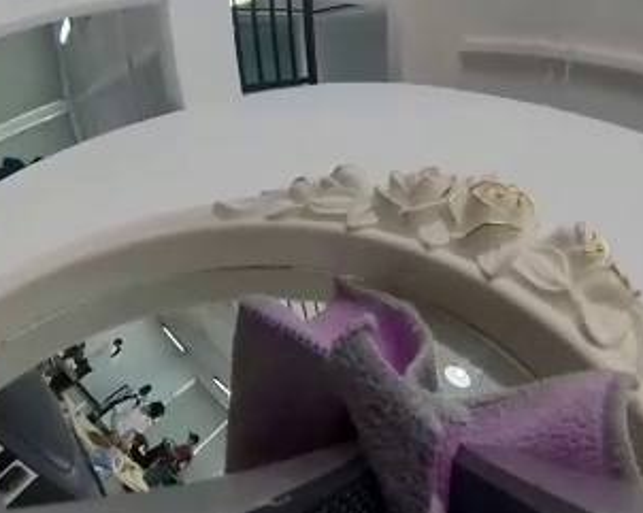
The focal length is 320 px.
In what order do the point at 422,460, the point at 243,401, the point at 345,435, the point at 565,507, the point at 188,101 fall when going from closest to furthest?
the point at 565,507 → the point at 422,460 → the point at 345,435 → the point at 243,401 → the point at 188,101

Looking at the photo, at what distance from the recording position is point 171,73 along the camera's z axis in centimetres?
213.0

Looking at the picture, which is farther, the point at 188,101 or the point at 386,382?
the point at 188,101

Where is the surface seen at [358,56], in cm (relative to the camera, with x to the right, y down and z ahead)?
(33.1, -242.4, 363.7)

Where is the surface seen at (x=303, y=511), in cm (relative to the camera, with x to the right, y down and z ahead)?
(-0.8, 5.7, 6.2)

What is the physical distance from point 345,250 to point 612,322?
0.491 feet

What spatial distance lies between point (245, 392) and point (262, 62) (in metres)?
3.06

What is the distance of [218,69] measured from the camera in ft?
7.22

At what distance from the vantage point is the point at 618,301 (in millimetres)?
96

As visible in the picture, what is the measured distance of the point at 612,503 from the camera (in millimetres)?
41

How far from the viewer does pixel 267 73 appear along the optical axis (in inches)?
105.79

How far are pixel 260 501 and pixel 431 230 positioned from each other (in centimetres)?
15.2

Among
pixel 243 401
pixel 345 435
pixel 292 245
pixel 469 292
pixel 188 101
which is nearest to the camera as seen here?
pixel 345 435

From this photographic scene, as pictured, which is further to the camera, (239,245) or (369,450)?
(239,245)

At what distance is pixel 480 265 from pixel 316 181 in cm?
13.3

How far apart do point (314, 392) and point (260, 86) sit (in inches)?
117.83

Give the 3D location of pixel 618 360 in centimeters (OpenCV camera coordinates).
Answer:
(10.8, 3.9, 8.2)

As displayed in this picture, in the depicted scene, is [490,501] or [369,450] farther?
[369,450]

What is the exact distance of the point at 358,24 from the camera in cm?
345.0

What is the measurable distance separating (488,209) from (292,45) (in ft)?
10.55

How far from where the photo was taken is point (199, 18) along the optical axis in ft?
6.50

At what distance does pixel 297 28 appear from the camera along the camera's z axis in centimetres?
271.4

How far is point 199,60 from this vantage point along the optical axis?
2.10m
